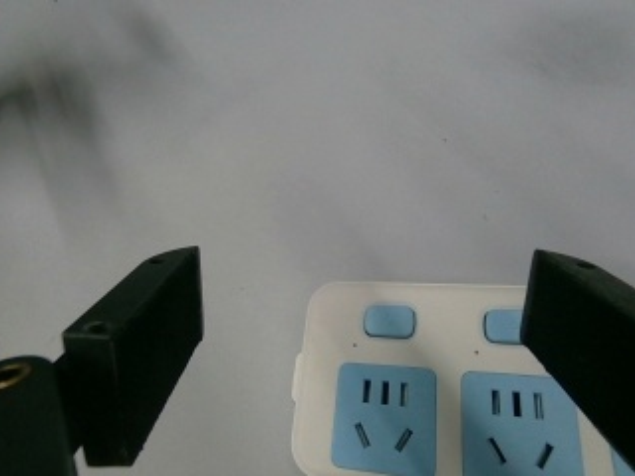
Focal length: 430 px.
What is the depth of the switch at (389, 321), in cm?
16.0
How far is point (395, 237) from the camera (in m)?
0.20
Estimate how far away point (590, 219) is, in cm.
18.4
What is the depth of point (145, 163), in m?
0.27
